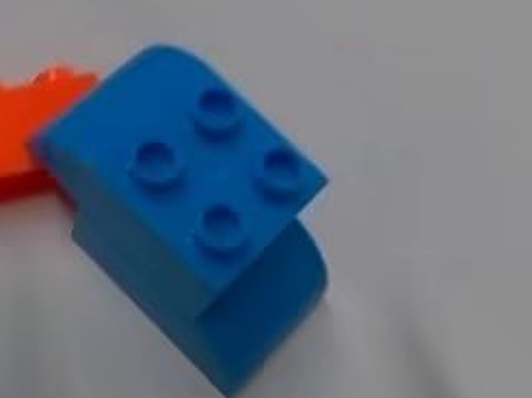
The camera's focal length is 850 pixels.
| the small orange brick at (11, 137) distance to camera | 178 mm |
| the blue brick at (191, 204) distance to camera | 151 mm |
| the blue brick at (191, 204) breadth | 64 mm |
